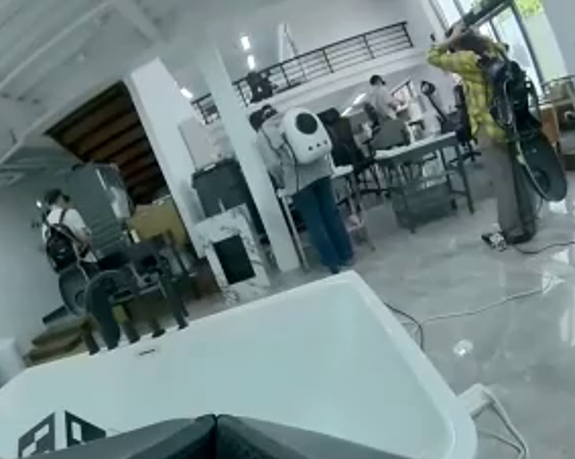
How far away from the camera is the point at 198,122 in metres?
4.347

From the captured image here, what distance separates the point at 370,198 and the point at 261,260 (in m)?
1.753

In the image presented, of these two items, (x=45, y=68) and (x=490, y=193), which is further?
(x=490, y=193)

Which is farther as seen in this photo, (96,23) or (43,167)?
(43,167)

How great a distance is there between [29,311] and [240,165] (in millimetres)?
3589

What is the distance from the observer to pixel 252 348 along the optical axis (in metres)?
0.887

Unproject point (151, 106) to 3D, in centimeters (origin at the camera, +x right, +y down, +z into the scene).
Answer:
(-155.0, -150.6, 333.0)

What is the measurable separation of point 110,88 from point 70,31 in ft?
5.083

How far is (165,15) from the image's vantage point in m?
2.684

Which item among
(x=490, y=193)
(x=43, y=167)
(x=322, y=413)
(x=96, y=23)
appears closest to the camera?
(x=322, y=413)

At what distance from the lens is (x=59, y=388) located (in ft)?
2.864

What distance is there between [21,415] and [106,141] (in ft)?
13.028

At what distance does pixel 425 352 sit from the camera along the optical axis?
1293 millimetres

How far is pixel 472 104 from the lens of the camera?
1960mm

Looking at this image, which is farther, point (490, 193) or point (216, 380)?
point (490, 193)

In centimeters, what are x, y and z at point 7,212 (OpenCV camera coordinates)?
(-404.5, -38.5, 337.0)

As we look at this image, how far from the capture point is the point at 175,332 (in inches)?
36.71

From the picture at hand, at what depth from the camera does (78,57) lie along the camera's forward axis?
2535mm

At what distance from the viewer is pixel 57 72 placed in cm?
253.4

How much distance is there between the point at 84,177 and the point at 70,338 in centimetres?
199.4

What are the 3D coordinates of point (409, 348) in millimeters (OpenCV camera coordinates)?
(216, 198, 505)

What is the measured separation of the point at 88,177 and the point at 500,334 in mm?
4008

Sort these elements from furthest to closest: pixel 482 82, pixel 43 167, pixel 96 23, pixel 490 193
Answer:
pixel 43 167, pixel 490 193, pixel 96 23, pixel 482 82
